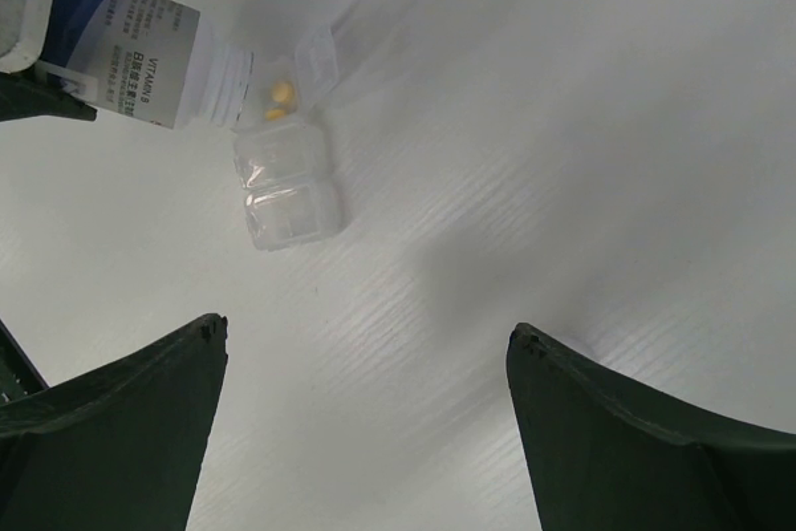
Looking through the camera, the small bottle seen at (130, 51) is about 193mm away.
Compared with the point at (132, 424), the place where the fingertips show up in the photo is higher.
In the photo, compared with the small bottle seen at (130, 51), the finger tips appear lower.
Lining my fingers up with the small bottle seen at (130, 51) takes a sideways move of 89mm to the left.
